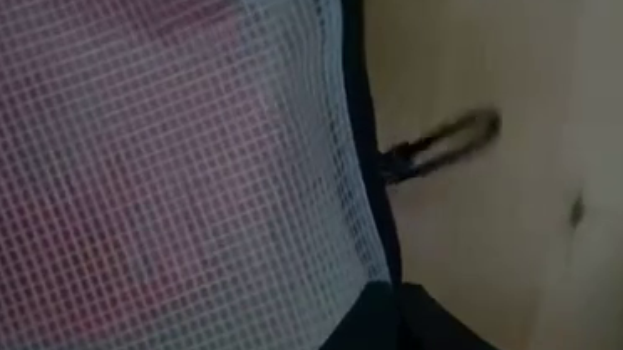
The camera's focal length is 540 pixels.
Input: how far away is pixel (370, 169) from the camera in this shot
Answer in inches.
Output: 6.9 in
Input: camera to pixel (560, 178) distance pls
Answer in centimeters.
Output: 17.8 cm
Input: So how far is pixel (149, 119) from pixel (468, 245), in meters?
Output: 0.108 m
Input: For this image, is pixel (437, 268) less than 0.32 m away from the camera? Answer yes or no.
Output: yes
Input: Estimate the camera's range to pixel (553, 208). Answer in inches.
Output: 6.9 in
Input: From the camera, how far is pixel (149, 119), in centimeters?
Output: 17.0 cm
